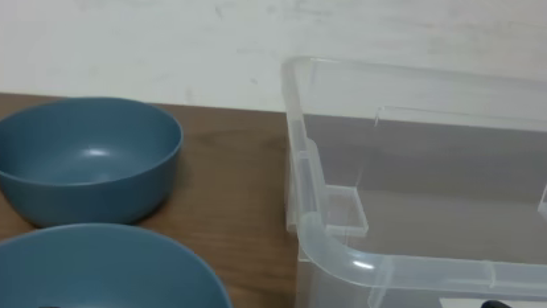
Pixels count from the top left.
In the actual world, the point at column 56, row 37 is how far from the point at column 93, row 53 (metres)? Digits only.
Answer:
0.050
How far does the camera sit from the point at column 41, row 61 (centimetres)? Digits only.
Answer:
57.3
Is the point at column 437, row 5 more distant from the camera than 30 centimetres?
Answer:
Yes.
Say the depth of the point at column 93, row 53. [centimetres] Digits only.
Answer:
56.9
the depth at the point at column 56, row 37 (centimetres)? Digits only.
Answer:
55.8
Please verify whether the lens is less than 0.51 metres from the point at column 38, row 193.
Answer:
Yes.
